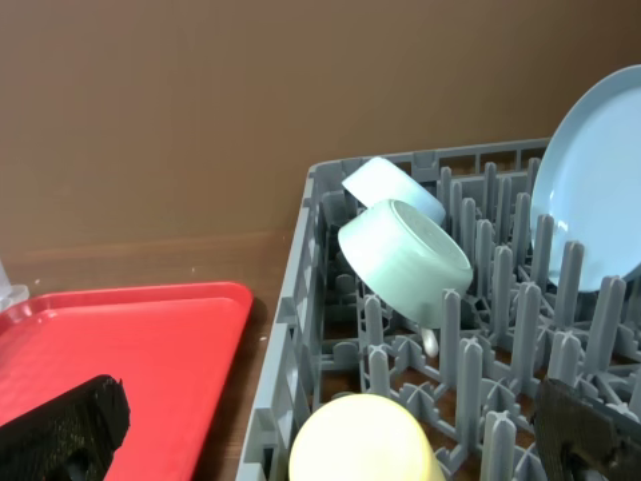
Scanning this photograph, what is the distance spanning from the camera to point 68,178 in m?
0.629

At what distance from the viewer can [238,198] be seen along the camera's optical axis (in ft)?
2.033

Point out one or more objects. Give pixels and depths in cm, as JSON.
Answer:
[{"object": "yellow cup", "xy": [359, 438], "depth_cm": 17.9}]

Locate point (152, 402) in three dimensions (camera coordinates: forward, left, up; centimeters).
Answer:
(35.6, 13.7, -13.3)

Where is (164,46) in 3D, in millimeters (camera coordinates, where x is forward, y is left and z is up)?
(539, 194, 242)

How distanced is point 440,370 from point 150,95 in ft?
1.607

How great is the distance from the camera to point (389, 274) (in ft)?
1.027

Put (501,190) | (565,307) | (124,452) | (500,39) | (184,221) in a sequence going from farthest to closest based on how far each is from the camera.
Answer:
(184,221) > (500,39) > (501,190) > (565,307) > (124,452)

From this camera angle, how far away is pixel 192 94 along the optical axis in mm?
562

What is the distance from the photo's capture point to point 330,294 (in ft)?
1.447

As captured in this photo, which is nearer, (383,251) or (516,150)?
(383,251)

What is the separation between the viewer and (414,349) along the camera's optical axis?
1.102 feet

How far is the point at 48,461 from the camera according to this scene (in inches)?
2.80

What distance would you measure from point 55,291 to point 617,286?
1.975 feet

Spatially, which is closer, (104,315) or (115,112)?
(104,315)

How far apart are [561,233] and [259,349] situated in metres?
0.305

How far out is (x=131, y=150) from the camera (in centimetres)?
60.2

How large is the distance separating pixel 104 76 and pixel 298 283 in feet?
1.430
